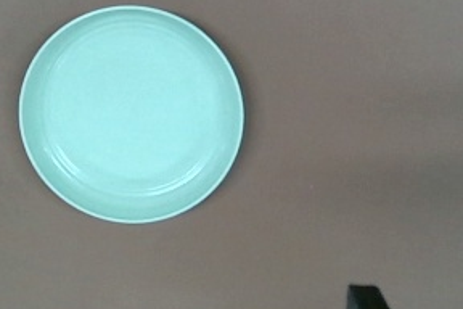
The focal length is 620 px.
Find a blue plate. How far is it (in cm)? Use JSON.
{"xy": [132, 110], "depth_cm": 56.9}
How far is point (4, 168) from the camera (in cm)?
58.5
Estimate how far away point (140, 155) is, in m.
0.578
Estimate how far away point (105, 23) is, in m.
0.546
